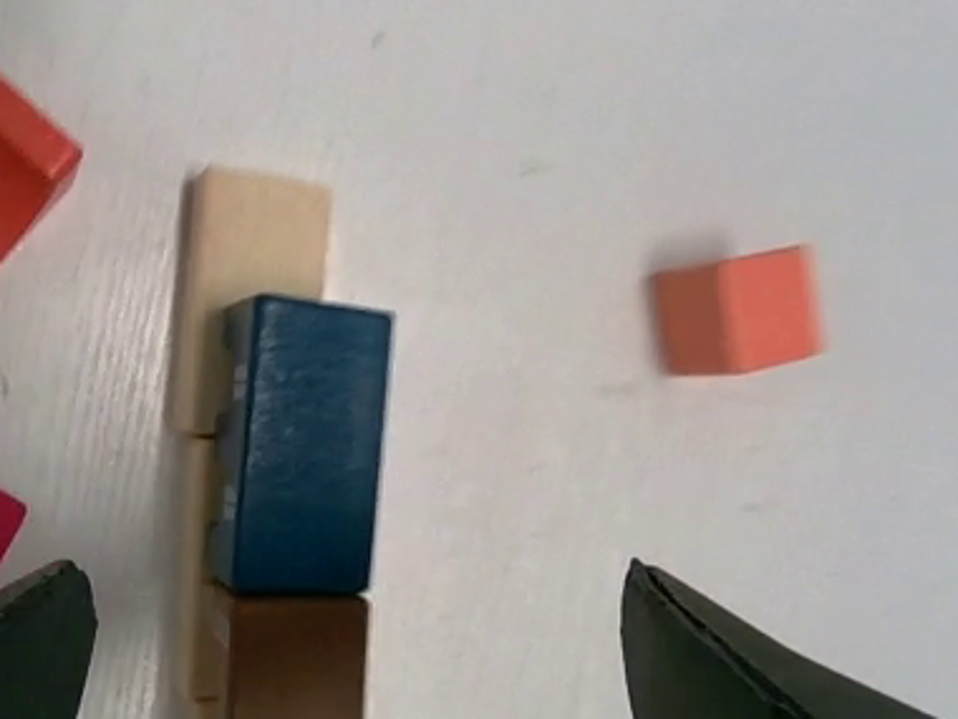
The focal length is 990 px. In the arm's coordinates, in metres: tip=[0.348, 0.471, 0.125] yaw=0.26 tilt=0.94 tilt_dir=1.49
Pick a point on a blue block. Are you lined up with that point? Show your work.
Blue block: pixel (303, 422)
Going straight down, the gripper lands at: (257, 552)
Gap right in the image ≈ 0.009 m
Gap up in the image ≈ 0.026 m
Image right, in the arm's axes = (cos(yaw), sin(yaw)) = (cos(0.26), sin(0.26)) = (0.966, 0.257)
Image up, in the arm's axes = (-sin(yaw), cos(yaw)) = (-0.257, 0.966)
Move = gap right · image right + gap up · image up = 0.009 · (0.966, 0.257) + 0.026 · (-0.257, 0.966) = (0.002, 0.027) m
New position = tip + move = (0.348, 0.471) + (0.002, 0.027) = (0.350, 0.498) m
Distance to move = √(0.002² + 0.027²) = 0.027 m
Lined up (within 0.02 m)? 0.027 ≥ 0.02, so no
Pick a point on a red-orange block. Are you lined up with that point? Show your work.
Red-orange block: pixel (734, 316)
Going straight down, the gripper lands at: (257, 552)
Gap right in the image ≈ 0.129 m
Gap up in the image ≈ 0.056 m
Image right, in the arm's axes = (cos(yaw), sin(yaw)) = (cos(0.26), sin(0.26)) = (0.966, 0.257)
Image up, in the arm's axes = (-sin(yaw), cos(yaw)) = (-0.257, 0.966)
Move = gap right · image right + gap up · image up = 0.129 · (0.966, 0.257) + 0.056 · (-0.257, 0.966) = (0.110, 0.087) m
New position = tip + move = (0.348, 0.471) + (0.110, 0.087) = (0.458, 0.558) m
Distance to move = √(0.110² + 0.087²) = 0.140 m
Lined up (within 0.02 m)? 0.140 ≥ 0.02, so no
